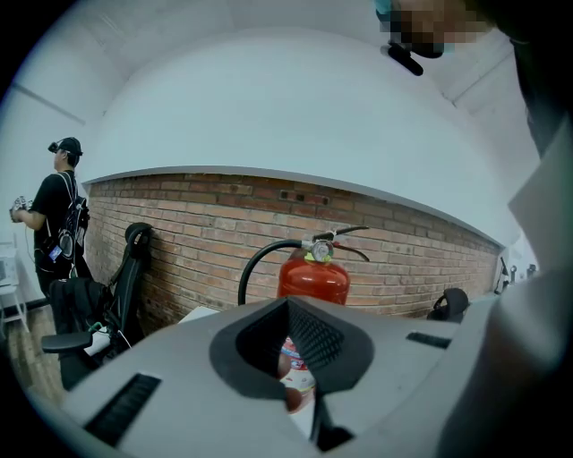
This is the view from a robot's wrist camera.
Tell me how far into the scene the extinguisher at pixel [313, 272] sits, measured from the camera.
A) 9.3 centimetres
B) 19.9 centimetres

B

Compute the depth of the surface at [372, 285] in camera coordinates.
A) 16.0 centimetres
B) 60.4 centimetres
C) 8.2 centimetres
D) 31.1 centimetres

B

What distance separates the surface at [291, 335] from the camera?
A) 50.0 centimetres
B) 28.8 centimetres
C) 16.6 centimetres
D) 9.6 centimetres

D

Camera-to-brick wall at pixel [197, 223] range?
A) 62.0 centimetres
B) 90.7 centimetres

A

